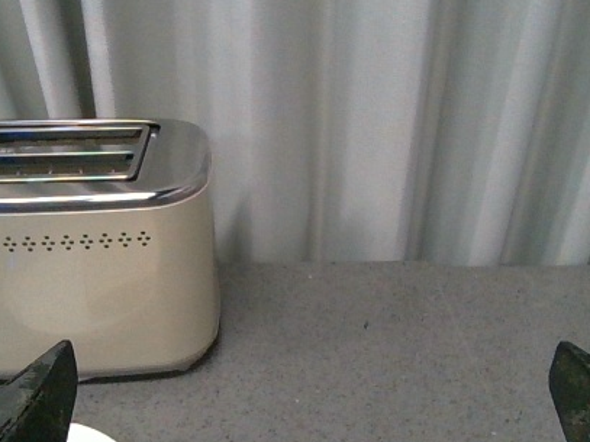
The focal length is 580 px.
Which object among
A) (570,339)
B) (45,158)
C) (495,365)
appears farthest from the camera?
(570,339)

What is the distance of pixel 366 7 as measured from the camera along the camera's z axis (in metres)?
0.537

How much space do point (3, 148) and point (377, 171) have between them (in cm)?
35.9

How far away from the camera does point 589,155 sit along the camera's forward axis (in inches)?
24.04

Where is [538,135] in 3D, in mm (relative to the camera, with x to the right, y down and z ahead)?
(251, -88, 616)

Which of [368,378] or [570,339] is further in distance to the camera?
[570,339]

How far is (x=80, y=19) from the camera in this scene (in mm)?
545

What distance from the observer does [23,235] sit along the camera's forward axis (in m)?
0.388

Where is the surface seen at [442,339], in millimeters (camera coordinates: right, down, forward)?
(136, 110, 543)

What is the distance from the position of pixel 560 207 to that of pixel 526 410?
0.275 meters

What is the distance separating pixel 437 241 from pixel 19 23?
19.70 inches

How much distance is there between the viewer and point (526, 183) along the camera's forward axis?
644 mm

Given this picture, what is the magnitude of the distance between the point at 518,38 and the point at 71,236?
16.90 inches

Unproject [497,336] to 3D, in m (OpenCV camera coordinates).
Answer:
(0.188, 0.109, 0.551)

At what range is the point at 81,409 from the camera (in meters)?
0.449

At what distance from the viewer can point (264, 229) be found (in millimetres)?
643

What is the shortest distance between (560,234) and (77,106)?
1.773 feet

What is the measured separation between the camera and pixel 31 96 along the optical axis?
0.562 meters

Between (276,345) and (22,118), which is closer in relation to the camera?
(276,345)

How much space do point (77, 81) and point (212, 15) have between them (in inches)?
5.97

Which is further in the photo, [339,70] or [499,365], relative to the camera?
[339,70]

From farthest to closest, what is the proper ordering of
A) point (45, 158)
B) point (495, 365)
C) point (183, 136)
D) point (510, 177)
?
point (510, 177)
point (495, 365)
point (183, 136)
point (45, 158)

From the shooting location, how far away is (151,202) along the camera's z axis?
1.284 feet
